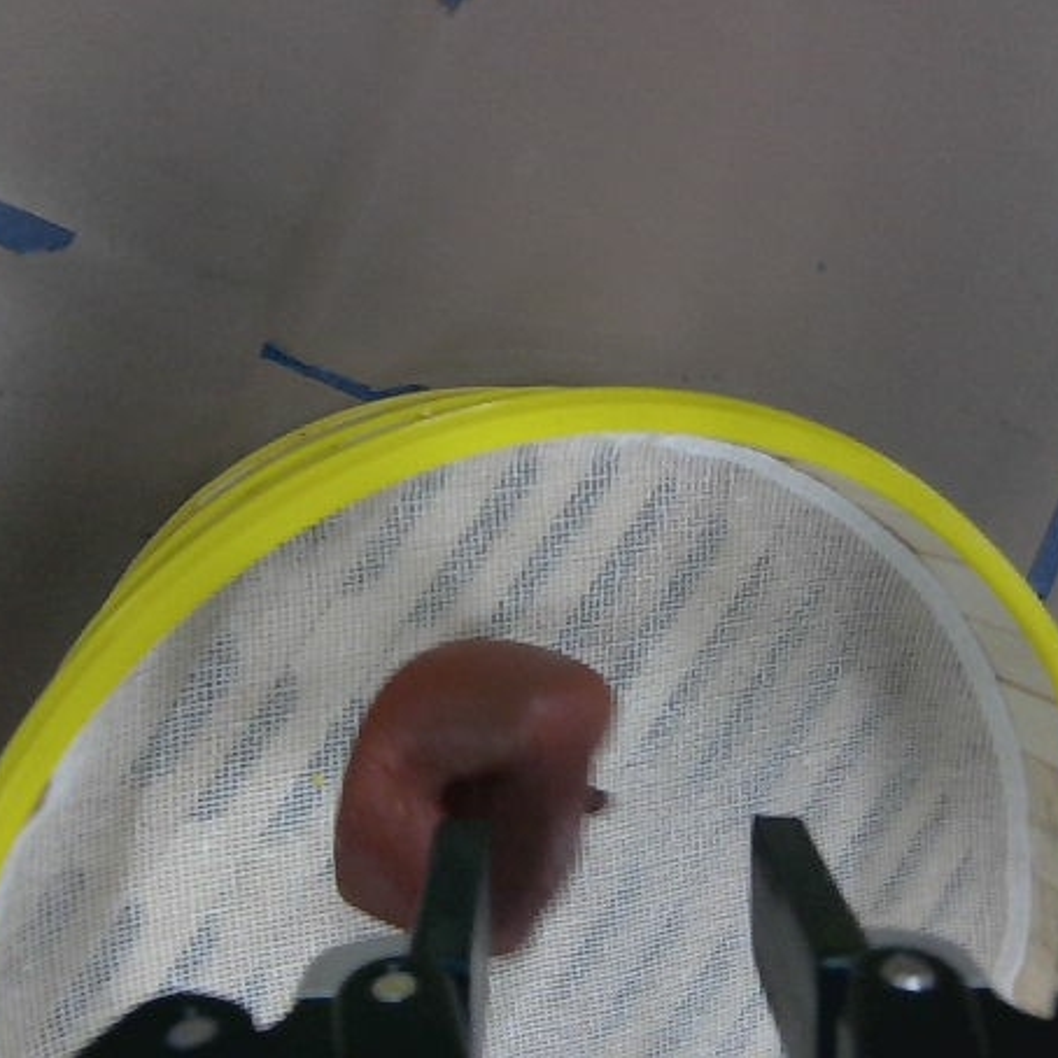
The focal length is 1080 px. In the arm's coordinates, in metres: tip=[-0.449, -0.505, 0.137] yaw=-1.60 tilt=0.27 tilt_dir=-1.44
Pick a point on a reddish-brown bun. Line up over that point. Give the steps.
Reddish-brown bun: at (481, 725)
Going straight down, the gripper lands at: (580, 843)
Error right in the image: about -0.017 m
Error up in the image: about 0.022 m
Image right, in the arm's axes = (cos(yaw), sin(yaw)) = (cos(-1.60), sin(-1.60)) = (-0.029, -1.000)
Image up, in the arm's axes = (-sin(yaw), cos(yaw)) = (1.000, -0.029)
Move = error right * image right + error up * image up = -0.017 * (-0.029, -1.000) + 0.022 * (1.000, -0.029) = (0.022, 0.016) m
New position = tip + move = (-0.449, -0.505) + (0.022, 0.016) = (-0.427, -0.489) m
Length of the move = sqrt(0.022^2 + 0.016^2) = 0.027 m
Lined up already (within 0.02 m)? 0.027 >= 0.02, so no
